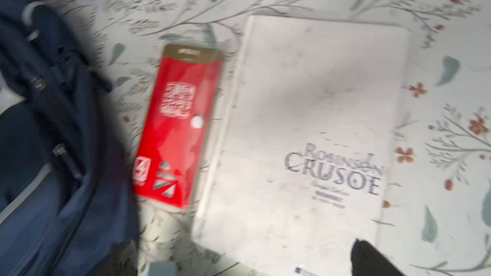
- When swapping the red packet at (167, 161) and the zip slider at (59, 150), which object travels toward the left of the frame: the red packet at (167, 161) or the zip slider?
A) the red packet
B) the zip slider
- A)
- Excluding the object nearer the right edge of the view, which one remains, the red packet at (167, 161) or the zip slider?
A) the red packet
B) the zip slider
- B)
